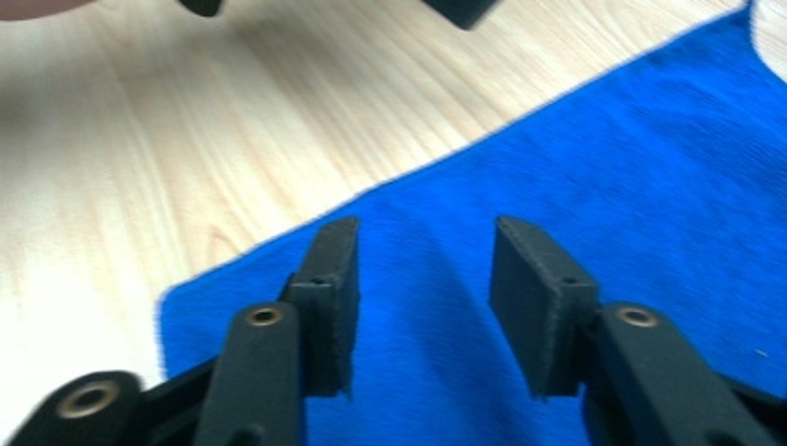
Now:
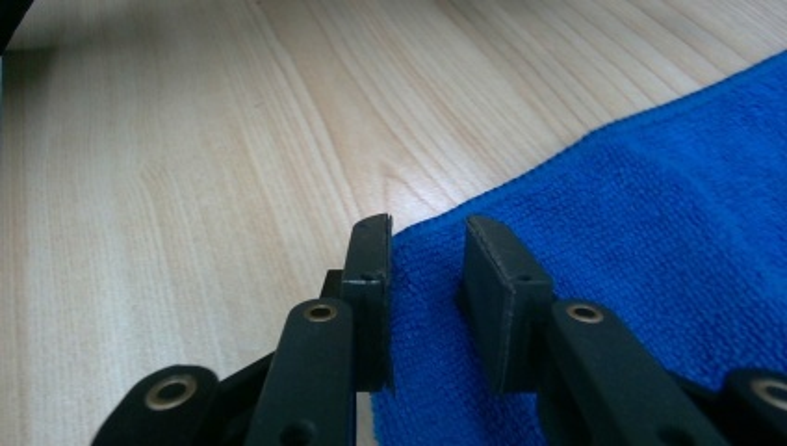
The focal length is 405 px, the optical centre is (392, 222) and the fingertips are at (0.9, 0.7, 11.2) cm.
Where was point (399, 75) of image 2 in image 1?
[235, 144]
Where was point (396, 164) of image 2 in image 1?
[222, 225]
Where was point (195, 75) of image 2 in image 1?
[57, 151]
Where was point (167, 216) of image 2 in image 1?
[22, 284]
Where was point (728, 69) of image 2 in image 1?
[491, 130]
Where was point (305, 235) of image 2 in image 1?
[141, 292]
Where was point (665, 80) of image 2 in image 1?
[445, 141]
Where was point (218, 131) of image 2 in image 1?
[73, 202]
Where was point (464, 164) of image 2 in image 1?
[277, 221]
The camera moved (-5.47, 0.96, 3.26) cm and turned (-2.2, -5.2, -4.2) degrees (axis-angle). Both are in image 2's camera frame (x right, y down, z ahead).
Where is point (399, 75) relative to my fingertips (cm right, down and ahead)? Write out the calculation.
Same point in image 1: (235, 144)
Lens distortion: small
With the camera's turn undone = (235, 144) rotated by (2.2, 5.2, 4.2) degrees = (281, 121)
Parallax in x = 281 - 399 = -118 px
Pixels from centre = 281 - 392 = -111 px
Depth = (focal length · move right - pixels from centre · move ahead) / parallax = (405 · (-5.47) - (-111) · 3.26) / (-118) = (-2215.35 - (-361.86)) / (-118) = -1853.49 / (-118) = 15.7 cm
Right of the camera = (x - centre x) · depth / focal length = (399 - 392) · 15.7 / 405 = 0.3 cm
Down from the camera = (y - centre y) · depth / focal length = (75 - 222) · 15.7 / 405 = -5.7 cm
Offset = (right, down, depth) - fingertips = (0.3, -5.7, 15.7) - (0.9, 0.7, 11.2) = (-0.6, -6.4, 4.5) cm
Between the fingers? no
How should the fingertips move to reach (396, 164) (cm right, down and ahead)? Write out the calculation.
Same point in image 1: (222, 225)
Lens distortion: small
With the camera's turn undone = (222, 225) rotated by (2.2, 5.2, 4.2) degrees = (264, 199)
Parallax in x = 264 - 396 = -132 px
Pixels from centre = 264 - 392 = -128 px
Depth = (focal length · move right - pixels from centre · move ahead) / parallax = (405 · (-5.47) - (-128) · 3.26) / (-132) = (-2215.35 - (-417.28)) / (-132) = -1798.07 / (-132) = 13.6 cm
Right of the camera = (x - centre x) · depth / focal length = (396 - 392) · 13.6 / 405 = 0.1 cm
Down from the camera = (y - centre y) · depth / focal length = (164 - 222) · 13.6 / 405 = -1.9 cm
Offset = (right, down, depth) - fingertips = (0.1, -1.9, 13.6) - (0.9, 0.7, 11.2) = (-0.8, -2.6, 2.4) cm
Between the fingers? no
